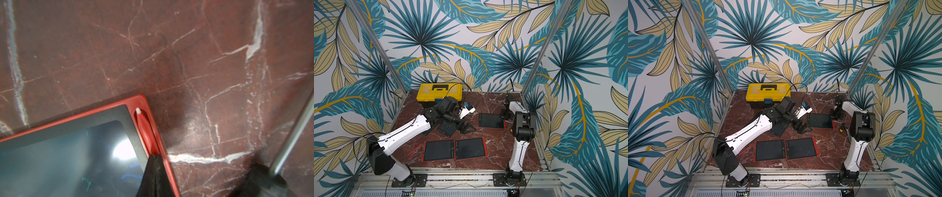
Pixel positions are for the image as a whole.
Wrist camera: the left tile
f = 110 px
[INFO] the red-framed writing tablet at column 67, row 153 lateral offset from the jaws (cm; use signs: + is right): -8.0
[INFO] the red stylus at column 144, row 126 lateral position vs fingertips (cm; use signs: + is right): -0.8
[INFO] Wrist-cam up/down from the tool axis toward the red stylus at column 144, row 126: up
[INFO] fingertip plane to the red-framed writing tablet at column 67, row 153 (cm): 0.6
